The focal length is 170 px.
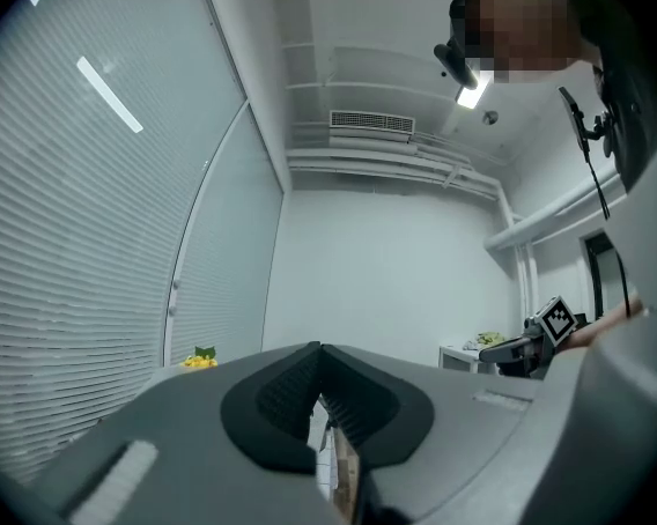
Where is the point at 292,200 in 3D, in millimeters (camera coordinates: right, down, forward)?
(-488, -840, 2246)

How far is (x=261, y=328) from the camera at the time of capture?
5.015ft

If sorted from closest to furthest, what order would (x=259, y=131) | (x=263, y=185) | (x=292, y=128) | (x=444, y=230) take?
(x=259, y=131), (x=263, y=185), (x=292, y=128), (x=444, y=230)

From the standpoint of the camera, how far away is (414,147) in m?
1.730

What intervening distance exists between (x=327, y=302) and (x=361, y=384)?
185.8 cm

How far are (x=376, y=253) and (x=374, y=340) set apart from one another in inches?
39.46

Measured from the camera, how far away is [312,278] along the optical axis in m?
1.948

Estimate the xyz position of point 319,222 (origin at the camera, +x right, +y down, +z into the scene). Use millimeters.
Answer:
(-108, -506, 2166)

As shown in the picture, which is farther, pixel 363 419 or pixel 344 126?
pixel 344 126

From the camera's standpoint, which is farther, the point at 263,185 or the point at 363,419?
the point at 263,185

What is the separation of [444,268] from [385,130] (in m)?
1.835

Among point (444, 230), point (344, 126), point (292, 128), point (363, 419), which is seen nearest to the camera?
point (363, 419)

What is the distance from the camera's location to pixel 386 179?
8.013 feet

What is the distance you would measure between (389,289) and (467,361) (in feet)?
3.656

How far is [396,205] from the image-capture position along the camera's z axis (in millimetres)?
2308

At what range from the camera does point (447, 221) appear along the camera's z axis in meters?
2.286

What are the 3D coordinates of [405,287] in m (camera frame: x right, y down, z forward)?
(0.913, 0.296, 1.979)

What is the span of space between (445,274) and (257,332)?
90.30 inches

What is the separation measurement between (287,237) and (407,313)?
1.689 meters

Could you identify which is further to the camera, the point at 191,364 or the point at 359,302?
the point at 359,302

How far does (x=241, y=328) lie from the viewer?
3.730 feet

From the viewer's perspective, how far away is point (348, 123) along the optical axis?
1564mm

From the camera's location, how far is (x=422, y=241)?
7.095 feet
